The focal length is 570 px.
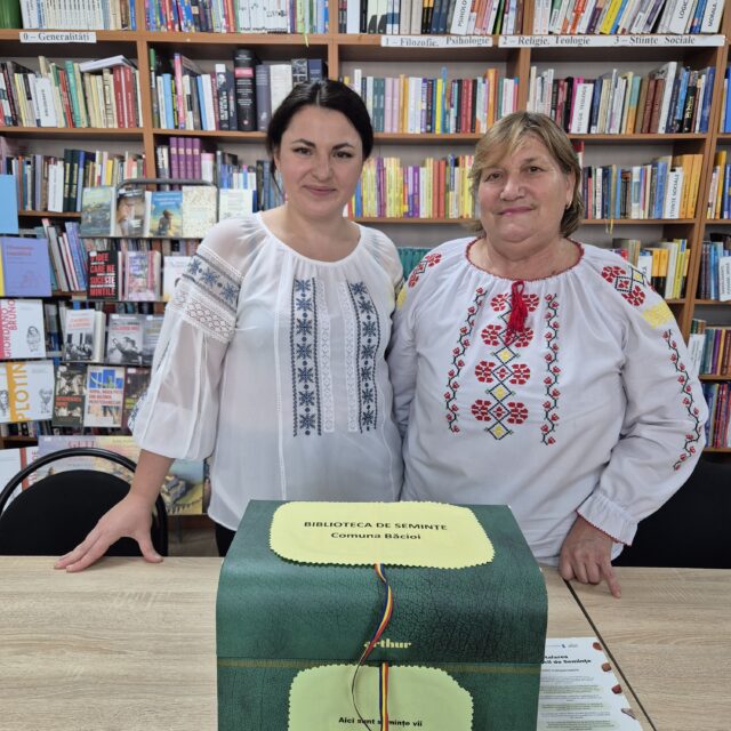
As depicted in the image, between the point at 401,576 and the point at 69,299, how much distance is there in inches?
128

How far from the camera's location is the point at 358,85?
2951 mm

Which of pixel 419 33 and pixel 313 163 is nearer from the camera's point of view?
pixel 313 163

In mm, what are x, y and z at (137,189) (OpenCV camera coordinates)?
(-1090, -844, 2748)

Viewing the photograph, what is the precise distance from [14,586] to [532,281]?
1188 millimetres

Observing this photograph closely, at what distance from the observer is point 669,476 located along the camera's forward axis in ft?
3.98

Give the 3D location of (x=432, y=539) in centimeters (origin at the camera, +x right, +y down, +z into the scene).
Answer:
(7, 19, 64)

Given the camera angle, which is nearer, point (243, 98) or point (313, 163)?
point (313, 163)

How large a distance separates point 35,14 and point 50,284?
1362mm

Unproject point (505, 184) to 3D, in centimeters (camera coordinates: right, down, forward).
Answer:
(31, -40, 125)

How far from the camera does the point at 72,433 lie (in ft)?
10.2

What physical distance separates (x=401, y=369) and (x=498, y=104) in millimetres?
2113

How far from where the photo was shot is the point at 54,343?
3.23 m

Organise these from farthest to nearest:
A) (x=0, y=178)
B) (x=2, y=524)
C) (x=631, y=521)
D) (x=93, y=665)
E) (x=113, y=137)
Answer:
(x=113, y=137), (x=0, y=178), (x=2, y=524), (x=631, y=521), (x=93, y=665)

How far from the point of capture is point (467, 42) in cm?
282

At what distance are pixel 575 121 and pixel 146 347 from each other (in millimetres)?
2442

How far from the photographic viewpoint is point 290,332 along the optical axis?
1.29 meters

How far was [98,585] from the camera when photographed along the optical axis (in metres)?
1.02

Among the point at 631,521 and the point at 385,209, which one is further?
the point at 385,209

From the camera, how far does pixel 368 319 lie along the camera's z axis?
54.5 inches

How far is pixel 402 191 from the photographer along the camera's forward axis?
3.06m

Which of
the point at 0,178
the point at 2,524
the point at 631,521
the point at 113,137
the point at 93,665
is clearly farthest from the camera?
the point at 113,137

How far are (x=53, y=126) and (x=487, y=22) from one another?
228 centimetres
